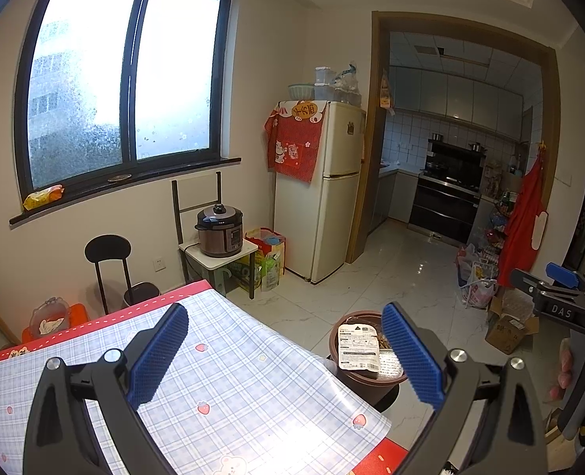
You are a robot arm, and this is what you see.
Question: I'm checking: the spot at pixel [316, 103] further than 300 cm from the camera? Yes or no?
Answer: no

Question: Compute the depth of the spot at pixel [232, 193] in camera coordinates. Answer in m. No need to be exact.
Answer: 1.74 m

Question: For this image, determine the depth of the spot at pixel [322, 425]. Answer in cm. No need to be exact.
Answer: 34 cm

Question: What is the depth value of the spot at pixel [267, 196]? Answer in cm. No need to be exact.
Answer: 203 cm

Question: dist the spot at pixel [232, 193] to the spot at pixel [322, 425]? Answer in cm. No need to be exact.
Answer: 163 cm

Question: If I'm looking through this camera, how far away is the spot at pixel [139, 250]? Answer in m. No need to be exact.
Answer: 1.29 m

